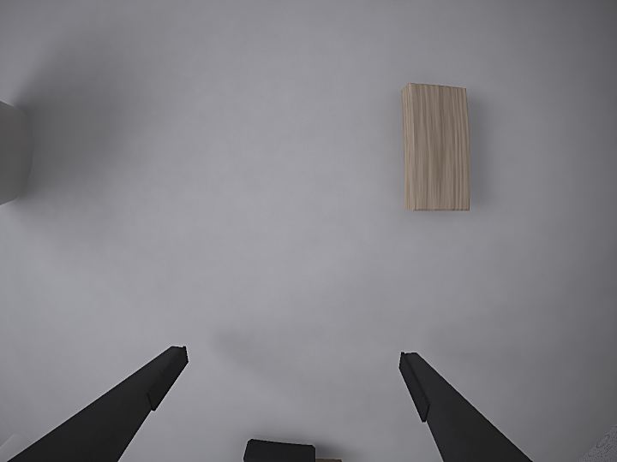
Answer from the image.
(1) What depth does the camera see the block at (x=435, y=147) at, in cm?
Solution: Its depth is about 11.6 centimetres.
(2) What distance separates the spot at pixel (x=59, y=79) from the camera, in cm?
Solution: Estimated at 12.7 centimetres.
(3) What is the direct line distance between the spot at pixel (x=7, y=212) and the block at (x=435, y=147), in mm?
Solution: About 256 millimetres.
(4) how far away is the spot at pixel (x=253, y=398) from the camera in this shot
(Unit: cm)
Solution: That's 15.4 centimetres.
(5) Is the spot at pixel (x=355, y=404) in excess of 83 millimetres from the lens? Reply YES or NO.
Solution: YES
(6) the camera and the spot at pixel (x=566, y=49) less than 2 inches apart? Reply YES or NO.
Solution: NO
